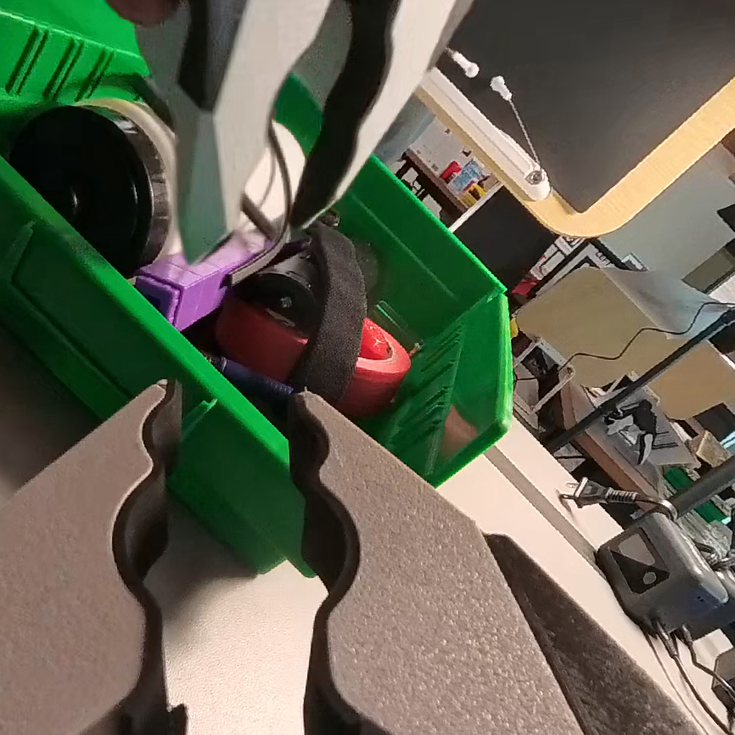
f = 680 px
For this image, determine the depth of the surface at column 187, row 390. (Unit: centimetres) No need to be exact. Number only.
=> 20
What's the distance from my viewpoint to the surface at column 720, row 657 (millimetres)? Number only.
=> 636
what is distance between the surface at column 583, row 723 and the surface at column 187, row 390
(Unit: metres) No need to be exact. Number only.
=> 0.16
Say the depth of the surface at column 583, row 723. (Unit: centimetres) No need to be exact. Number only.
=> 7
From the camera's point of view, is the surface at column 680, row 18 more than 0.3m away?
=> yep
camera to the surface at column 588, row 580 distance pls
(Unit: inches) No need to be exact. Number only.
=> 21
